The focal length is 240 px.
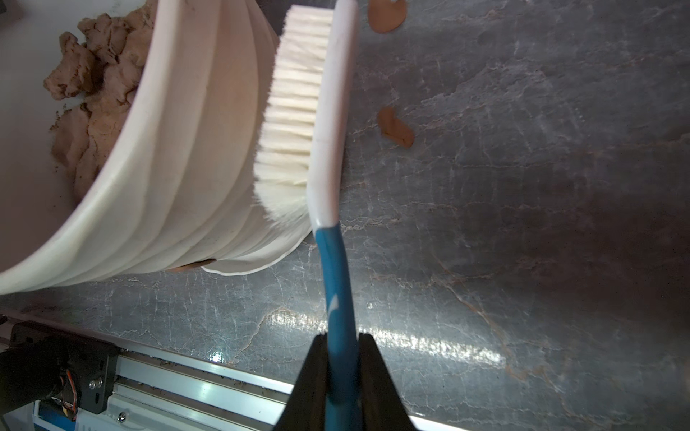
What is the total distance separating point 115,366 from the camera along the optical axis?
292 millimetres

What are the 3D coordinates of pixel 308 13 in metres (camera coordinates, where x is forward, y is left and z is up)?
(0.085, 0.011, 0.065)

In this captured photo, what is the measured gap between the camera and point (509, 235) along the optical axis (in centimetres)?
19.4

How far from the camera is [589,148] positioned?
185 mm

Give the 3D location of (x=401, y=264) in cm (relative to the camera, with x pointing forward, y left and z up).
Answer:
(21.4, -5.4, -4.3)

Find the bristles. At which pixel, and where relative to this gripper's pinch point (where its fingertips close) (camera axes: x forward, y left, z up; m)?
(295, 112), offset (-0.014, 0.016, 0.082)

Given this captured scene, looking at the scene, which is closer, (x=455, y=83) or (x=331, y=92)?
(x=331, y=92)

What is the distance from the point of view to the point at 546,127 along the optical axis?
0.637 ft

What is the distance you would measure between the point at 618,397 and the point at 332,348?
0.754ft

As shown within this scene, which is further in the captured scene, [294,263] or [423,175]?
[294,263]

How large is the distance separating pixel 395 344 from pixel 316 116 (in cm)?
19.7

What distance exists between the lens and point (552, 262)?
18.4 cm

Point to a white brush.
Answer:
(331, 123)

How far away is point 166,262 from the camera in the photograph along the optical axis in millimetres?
117

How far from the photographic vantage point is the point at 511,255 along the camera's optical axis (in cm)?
19.2

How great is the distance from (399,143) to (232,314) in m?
0.235

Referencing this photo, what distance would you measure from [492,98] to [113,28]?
30.4 centimetres

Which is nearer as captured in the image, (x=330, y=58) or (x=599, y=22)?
(x=330, y=58)

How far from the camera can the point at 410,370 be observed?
204mm
